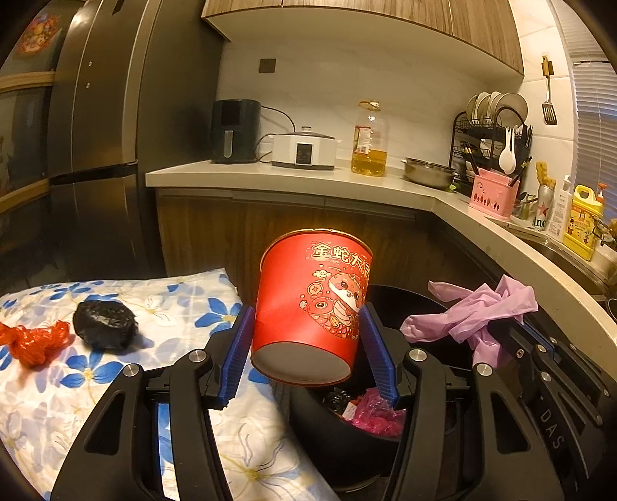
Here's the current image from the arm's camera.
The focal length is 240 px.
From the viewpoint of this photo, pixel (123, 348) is 22.3 cm away.
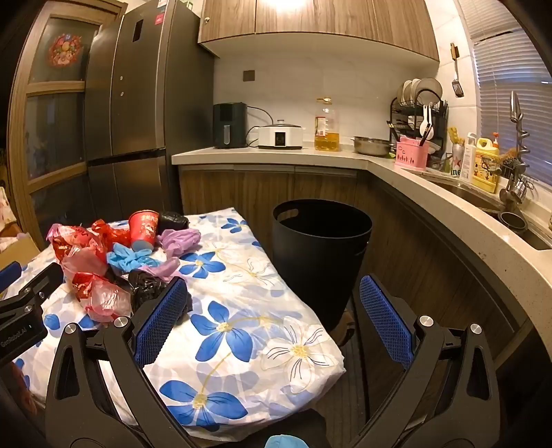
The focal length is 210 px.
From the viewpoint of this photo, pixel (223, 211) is 70.4 cm away.
